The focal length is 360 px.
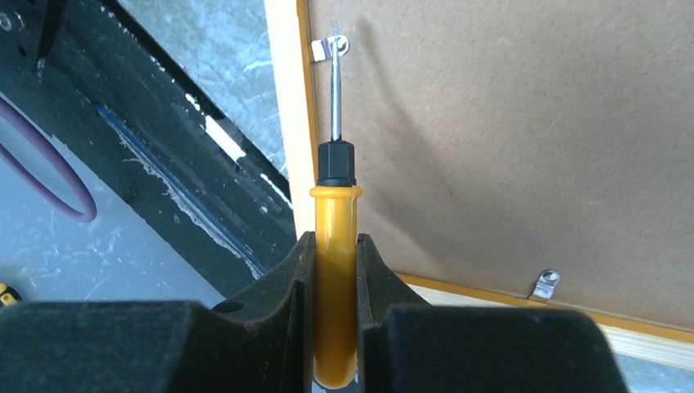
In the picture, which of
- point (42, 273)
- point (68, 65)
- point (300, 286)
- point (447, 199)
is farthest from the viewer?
point (42, 273)

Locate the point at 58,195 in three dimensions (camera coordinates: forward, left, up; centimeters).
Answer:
(29.5, 24.8, 0.0)

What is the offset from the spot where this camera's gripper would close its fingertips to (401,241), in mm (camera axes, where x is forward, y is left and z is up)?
(35, -31, -6)

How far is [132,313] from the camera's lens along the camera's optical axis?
33 mm

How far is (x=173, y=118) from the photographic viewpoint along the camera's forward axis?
0.212 metres

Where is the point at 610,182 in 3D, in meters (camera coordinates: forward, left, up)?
(0.135, -0.099, 0.005)

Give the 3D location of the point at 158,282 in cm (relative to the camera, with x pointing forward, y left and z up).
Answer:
(30.3, 16.8, -7.6)

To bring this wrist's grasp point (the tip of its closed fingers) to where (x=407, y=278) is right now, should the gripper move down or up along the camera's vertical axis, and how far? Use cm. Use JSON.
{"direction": "down", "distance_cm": 2.7}

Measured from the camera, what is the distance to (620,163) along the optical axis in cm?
13.0

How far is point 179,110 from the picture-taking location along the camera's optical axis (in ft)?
0.682

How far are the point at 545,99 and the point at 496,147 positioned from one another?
25 millimetres

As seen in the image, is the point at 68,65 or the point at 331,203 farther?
the point at 68,65

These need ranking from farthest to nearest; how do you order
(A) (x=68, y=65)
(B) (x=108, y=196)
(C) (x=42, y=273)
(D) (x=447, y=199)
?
(C) (x=42, y=273)
(B) (x=108, y=196)
(A) (x=68, y=65)
(D) (x=447, y=199)

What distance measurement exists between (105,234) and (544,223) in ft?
1.070

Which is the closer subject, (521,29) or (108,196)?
(521,29)

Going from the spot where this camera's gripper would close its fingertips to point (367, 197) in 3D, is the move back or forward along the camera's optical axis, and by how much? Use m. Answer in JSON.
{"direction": "forward", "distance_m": 0.029}

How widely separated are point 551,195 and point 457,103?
54 millimetres

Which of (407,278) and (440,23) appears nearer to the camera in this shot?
(440,23)

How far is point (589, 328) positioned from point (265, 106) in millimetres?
179

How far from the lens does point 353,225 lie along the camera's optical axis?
0.411 ft

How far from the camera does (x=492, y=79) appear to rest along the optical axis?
0.436ft

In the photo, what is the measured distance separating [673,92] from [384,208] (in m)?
0.117

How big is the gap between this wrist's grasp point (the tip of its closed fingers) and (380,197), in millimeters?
37

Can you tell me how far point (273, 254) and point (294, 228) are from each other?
0.103 feet

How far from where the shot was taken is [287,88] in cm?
15.7

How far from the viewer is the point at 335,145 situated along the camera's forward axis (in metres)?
0.122

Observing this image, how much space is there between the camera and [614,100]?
122 mm
